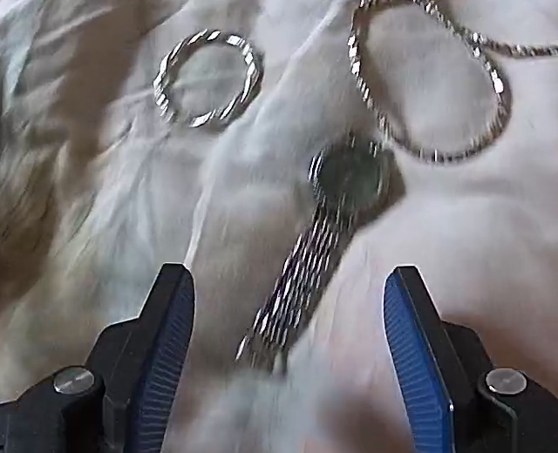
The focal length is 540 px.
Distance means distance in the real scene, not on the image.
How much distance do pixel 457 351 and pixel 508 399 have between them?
1.8 centimetres

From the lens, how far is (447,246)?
142 mm

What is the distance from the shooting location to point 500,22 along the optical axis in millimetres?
158

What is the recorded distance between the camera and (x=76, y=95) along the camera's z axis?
0.196 m

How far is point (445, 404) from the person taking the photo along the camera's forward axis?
7.6cm

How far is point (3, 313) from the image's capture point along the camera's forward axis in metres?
0.178

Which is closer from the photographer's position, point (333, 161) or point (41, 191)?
point (333, 161)

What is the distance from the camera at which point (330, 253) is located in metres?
0.156

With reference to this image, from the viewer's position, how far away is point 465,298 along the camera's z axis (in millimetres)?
134

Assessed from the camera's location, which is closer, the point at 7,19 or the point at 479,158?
the point at 479,158

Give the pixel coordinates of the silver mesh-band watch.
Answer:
(328, 228)

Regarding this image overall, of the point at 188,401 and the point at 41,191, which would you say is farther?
the point at 41,191

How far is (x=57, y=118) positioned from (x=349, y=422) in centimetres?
15.1

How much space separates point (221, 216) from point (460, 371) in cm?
10.1

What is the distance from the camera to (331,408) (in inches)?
5.42

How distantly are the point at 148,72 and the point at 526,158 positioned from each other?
0.457 ft

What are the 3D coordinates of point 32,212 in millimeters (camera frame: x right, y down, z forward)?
(-93, -3, 188)

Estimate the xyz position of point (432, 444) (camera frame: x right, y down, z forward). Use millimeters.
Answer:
(23, 35, 77)
